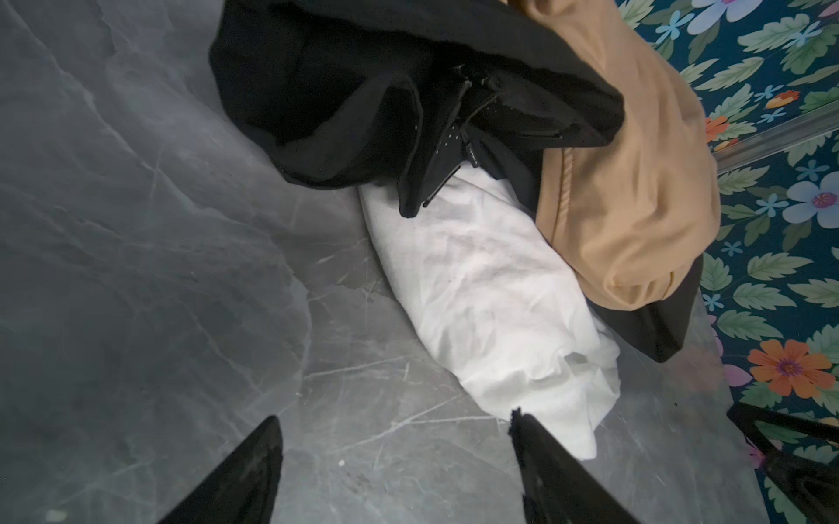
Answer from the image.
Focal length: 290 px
1. From the jaws, how far left or right is the cloth near (x=490, y=308)? In cm, please. Roughly is fine.
right: 6
